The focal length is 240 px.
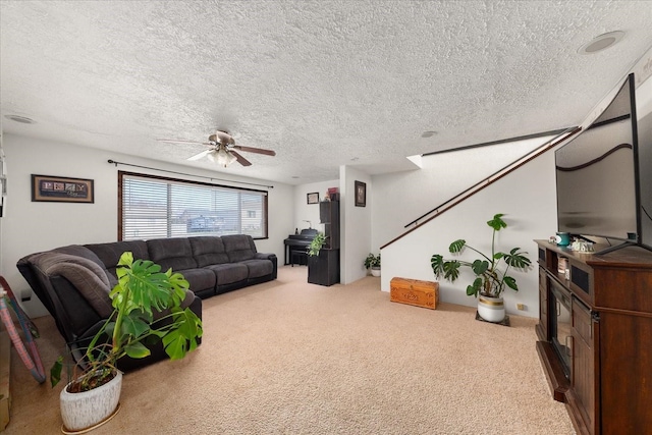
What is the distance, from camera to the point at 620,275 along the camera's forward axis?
1109 mm

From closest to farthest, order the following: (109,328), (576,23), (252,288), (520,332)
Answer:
(576,23) → (109,328) → (520,332) → (252,288)

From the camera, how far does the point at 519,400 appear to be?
1601mm

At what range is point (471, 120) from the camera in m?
2.64

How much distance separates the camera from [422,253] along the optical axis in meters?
3.75

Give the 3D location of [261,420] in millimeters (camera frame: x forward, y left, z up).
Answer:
(1460, 400, -1253)

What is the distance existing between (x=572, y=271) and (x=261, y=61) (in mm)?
2430

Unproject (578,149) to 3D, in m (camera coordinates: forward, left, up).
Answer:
(1.79, -1.91, 0.52)

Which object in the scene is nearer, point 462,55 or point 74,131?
point 462,55

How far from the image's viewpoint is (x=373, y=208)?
18.6ft

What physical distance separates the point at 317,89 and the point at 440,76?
0.98 m

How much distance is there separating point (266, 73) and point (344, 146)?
6.16 feet

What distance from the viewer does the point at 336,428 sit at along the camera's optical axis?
4.59 ft

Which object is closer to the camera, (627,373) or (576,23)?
(627,373)

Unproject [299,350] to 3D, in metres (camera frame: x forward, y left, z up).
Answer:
(2.22, 0.25, -1.26)

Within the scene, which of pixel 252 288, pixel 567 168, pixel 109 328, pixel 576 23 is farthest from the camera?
pixel 252 288

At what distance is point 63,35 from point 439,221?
4125mm

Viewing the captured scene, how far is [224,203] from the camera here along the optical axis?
5.61 metres

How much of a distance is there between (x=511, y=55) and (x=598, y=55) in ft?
1.93

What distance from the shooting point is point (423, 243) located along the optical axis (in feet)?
12.3

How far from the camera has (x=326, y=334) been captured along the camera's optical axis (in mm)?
2545

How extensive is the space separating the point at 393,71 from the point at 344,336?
2479mm

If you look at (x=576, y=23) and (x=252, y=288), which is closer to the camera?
(x=576, y=23)
